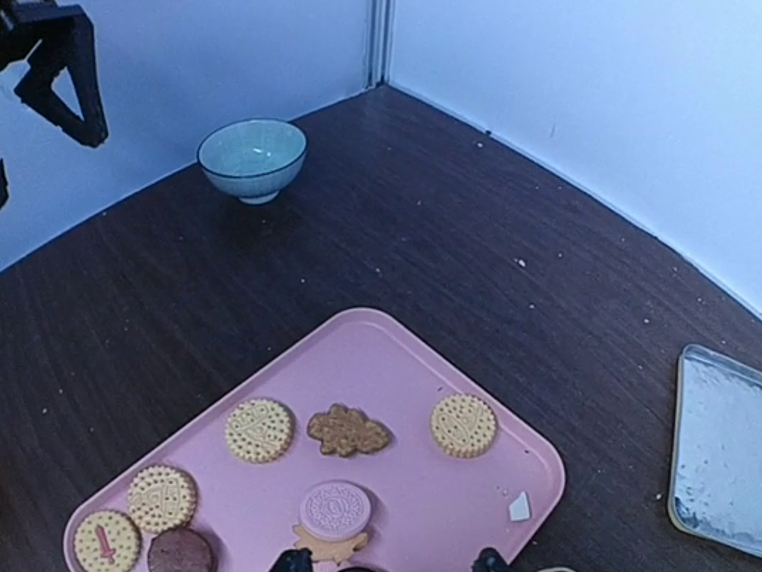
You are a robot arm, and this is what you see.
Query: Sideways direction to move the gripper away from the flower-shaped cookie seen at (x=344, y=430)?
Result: right
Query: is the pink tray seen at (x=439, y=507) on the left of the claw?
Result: no
